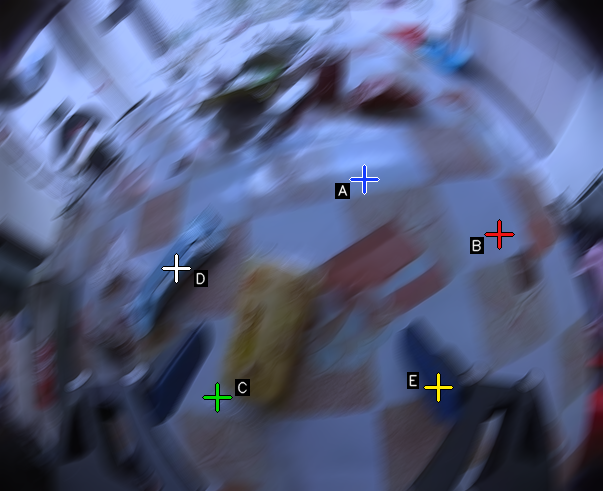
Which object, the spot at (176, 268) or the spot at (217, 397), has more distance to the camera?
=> Of the spot at (176, 268) and the spot at (217, 397), the more distant from the viewpoint is the spot at (176, 268).
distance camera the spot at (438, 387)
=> From where the picture was taken, the spot at (438, 387) is about 67 mm away.
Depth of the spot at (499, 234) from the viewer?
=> Along the camera's viewing axis, the spot at (499, 234) is 112 mm out.
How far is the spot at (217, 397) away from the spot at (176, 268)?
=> Measured point to point, the spot at (217, 397) and the spot at (176, 268) are 87 mm apart.
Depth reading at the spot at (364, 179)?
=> The estimated depth of the spot at (364, 179) from the camera is 147 mm.
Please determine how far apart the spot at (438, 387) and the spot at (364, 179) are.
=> Between the spot at (438, 387) and the spot at (364, 179), the distance is 130 mm.
